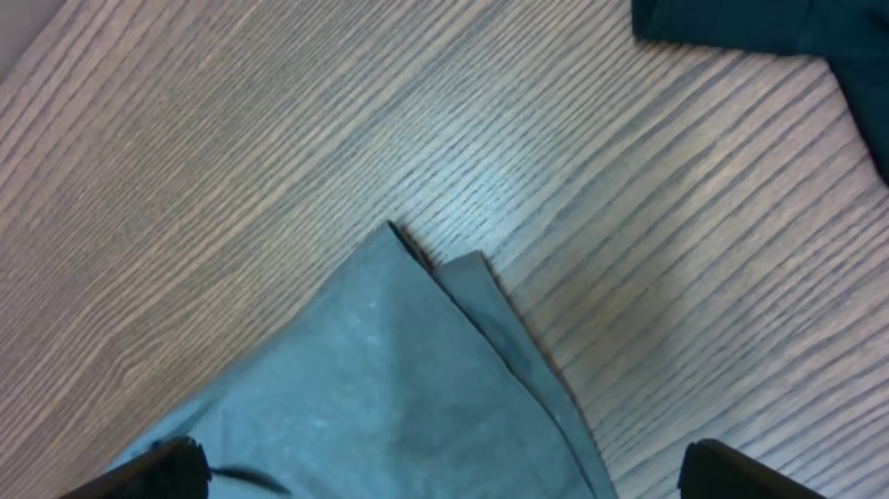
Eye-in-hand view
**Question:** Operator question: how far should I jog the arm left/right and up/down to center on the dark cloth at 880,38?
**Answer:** Right by 7.1 inches and up by 3.0 inches.

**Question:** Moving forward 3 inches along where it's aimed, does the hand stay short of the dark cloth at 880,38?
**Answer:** Yes.

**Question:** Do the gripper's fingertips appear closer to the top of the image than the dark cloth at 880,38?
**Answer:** No.

